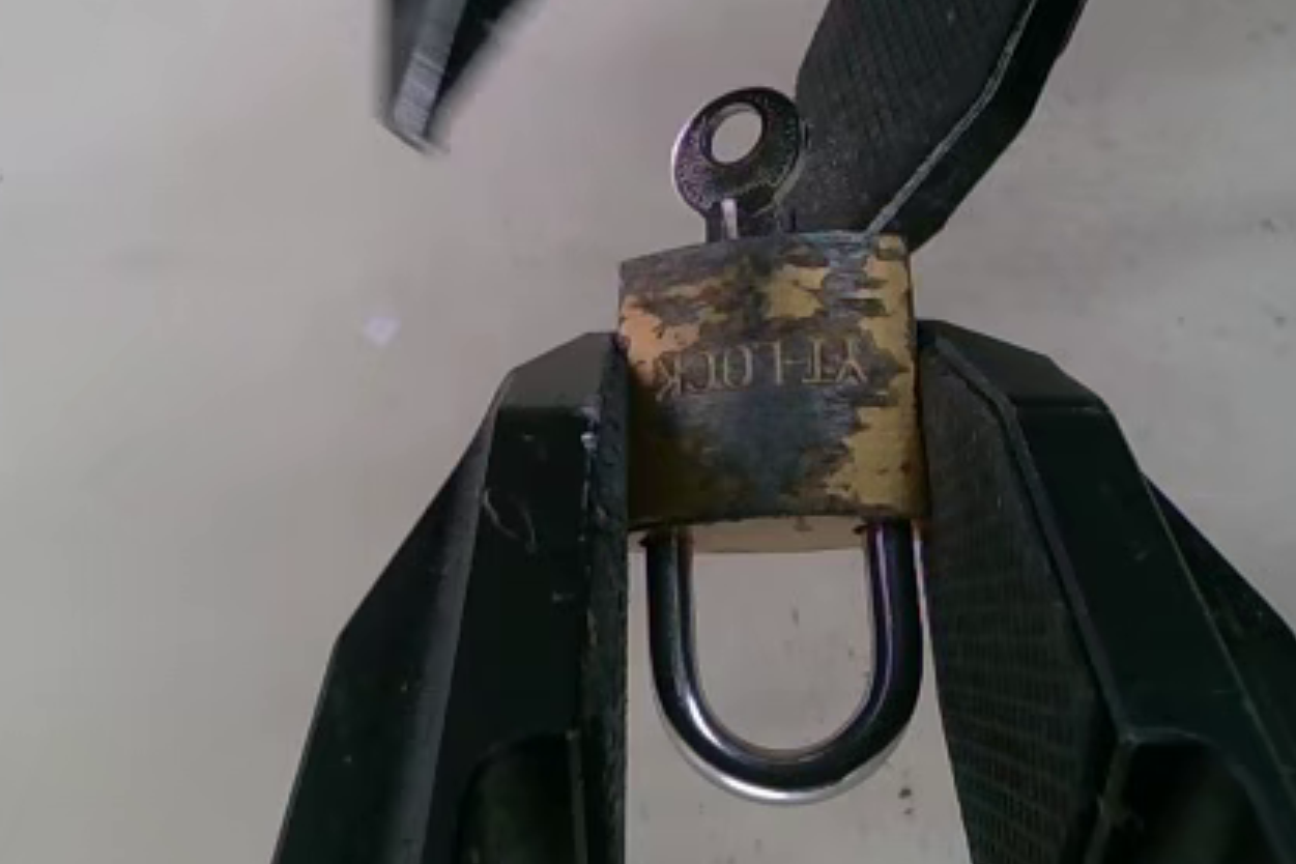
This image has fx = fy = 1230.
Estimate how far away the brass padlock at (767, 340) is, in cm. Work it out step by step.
Physical span ≈ 5.6 cm
Edges: (752, 90), (797, 801)
Span in the image = √((797 − 752)² + (801 − 90)²) = 712 px
Distance from the camera = focal length × physical span / span in the image = 1230 × 5.6 / 712 = 9.7 cm
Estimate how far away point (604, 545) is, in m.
0.07
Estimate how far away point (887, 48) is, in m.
0.11
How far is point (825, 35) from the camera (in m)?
0.12
